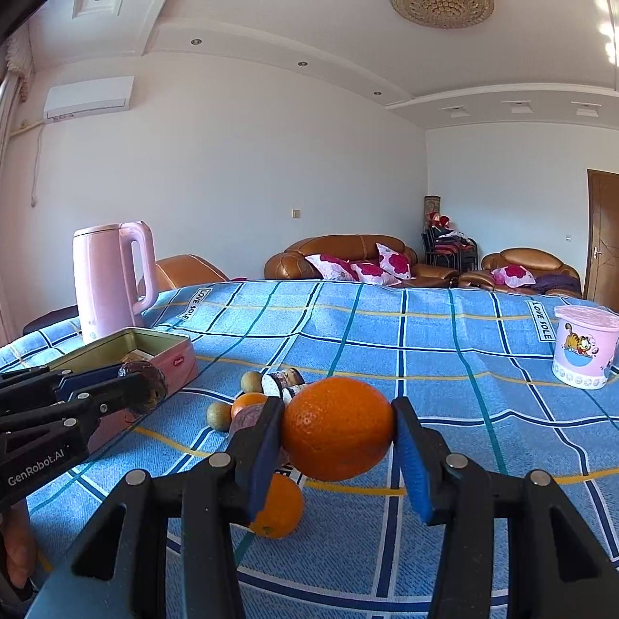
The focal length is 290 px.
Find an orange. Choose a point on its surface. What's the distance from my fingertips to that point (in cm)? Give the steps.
Where the fingertips would meet: pixel (337, 408), depth ≈ 12.9 cm
Orange: pixel (338, 426), depth ≈ 9.8 cm
Ahead = object depth - fingertip depth = 9.8 - 12.9 = -3.1 cm
Right of the fingertips ≈ 0.0 cm
Down from the fingertips ≈ -0.2 cm
Total distance = sqrt(ahead^2 + right^2 + down^2) = sqrt((-3.1)^2 + 0.0^2 + (-0.2)^2) = 3.1 cm
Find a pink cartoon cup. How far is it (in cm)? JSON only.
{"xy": [587, 332], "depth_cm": 23.8}
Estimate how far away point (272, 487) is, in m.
0.139
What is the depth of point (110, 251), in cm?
39.1
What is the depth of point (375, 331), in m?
0.418
